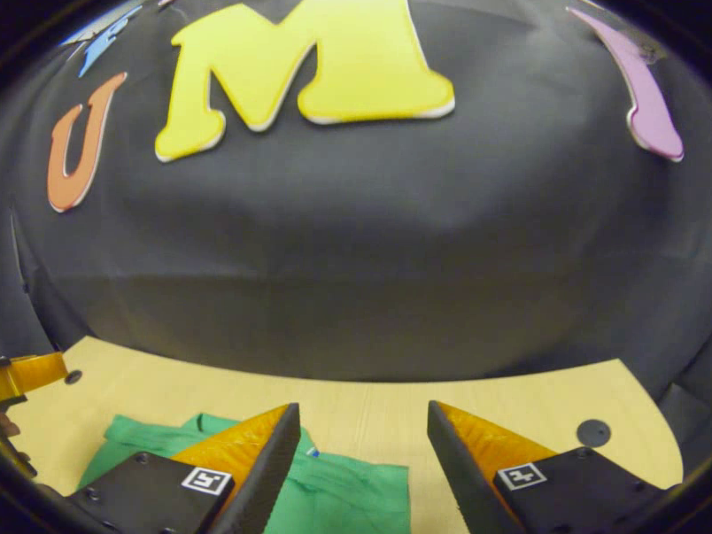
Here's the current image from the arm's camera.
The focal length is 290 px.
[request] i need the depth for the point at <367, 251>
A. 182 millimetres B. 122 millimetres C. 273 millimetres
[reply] C
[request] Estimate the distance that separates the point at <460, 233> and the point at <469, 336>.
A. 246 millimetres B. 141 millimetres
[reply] B
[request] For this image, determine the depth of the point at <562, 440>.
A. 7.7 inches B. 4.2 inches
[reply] A
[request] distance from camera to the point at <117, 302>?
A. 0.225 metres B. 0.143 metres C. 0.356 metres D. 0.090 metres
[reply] C
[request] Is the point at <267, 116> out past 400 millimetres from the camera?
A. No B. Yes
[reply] A
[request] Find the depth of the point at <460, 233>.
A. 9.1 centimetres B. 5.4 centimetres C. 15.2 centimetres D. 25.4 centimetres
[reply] D
